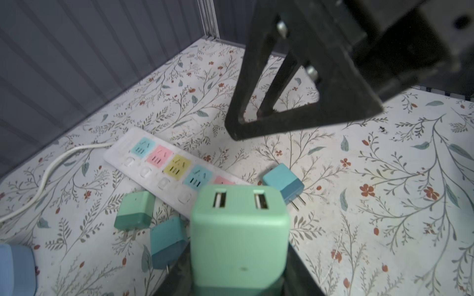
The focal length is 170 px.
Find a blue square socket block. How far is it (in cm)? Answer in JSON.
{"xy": [280, 178], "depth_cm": 23.6}
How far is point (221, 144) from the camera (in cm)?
31.4
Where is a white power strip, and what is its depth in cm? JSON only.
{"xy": [168, 171], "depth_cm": 26.0}
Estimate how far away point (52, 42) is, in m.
0.345
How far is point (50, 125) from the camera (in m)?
0.393
